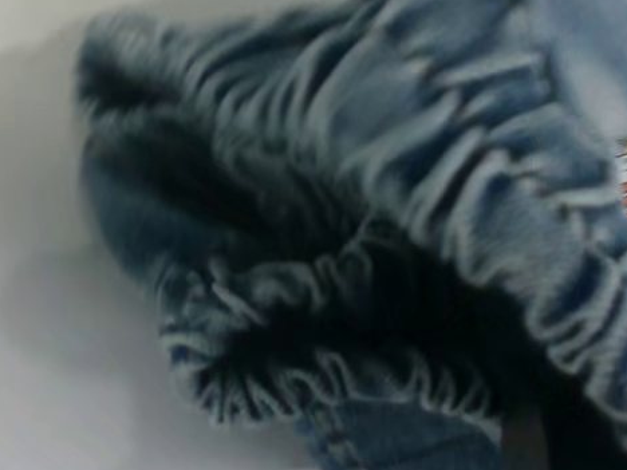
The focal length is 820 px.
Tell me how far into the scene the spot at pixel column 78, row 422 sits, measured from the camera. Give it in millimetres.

Approximately 225 millimetres.

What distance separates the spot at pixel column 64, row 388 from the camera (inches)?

Approximately 8.8 inches.

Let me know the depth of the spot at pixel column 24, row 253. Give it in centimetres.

Approximately 21.8 centimetres.

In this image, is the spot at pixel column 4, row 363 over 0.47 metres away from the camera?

No.

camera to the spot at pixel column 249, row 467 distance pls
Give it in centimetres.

Approximately 26.2 centimetres.

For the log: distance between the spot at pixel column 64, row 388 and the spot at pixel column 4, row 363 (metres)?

Approximately 0.019 metres.

